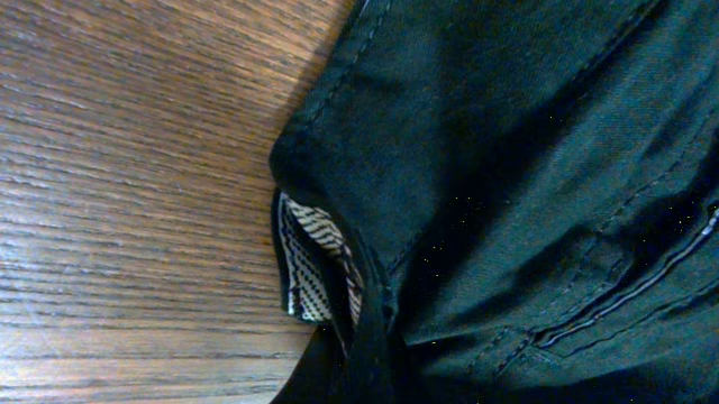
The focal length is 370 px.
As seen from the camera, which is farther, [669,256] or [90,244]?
[669,256]

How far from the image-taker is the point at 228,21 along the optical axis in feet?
0.222

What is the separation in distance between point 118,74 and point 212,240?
0.036 metres

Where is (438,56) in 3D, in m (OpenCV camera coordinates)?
(0.018, -0.035, 0.086)

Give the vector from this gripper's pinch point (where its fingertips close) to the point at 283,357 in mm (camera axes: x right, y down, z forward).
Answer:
(-20, 7, 2)

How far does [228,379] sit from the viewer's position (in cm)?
9.3

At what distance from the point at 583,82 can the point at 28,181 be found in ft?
0.433

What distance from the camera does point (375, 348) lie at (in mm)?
63

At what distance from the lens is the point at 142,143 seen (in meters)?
0.069

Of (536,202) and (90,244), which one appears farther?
(536,202)

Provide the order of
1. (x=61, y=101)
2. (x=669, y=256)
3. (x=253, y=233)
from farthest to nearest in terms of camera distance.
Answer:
(x=669, y=256)
(x=253, y=233)
(x=61, y=101)

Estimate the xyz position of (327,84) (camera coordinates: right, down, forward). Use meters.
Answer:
(-0.007, -0.025, 0.078)

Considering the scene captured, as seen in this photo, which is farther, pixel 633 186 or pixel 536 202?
pixel 633 186

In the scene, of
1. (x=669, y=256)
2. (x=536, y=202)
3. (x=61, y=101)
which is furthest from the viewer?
(x=669, y=256)

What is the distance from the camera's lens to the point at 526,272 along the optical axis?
0.398 feet

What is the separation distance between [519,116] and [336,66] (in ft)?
0.177

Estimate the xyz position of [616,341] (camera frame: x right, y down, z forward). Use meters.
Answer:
(0.110, 0.060, 0.155)

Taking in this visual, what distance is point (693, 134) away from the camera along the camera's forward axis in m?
0.129

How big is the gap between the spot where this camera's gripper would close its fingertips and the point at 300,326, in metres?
0.015

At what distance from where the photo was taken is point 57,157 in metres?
0.065

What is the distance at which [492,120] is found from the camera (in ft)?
0.322

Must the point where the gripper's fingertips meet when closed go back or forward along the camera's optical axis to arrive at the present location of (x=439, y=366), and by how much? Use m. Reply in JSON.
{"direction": "forward", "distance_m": 0.028}

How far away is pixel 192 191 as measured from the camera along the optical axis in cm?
7.5

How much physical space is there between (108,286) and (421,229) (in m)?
0.075

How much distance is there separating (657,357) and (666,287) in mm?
49

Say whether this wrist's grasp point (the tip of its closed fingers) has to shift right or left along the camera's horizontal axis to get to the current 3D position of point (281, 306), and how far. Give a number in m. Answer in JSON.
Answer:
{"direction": "left", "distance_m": 0.019}

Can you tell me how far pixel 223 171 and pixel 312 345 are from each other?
40 mm
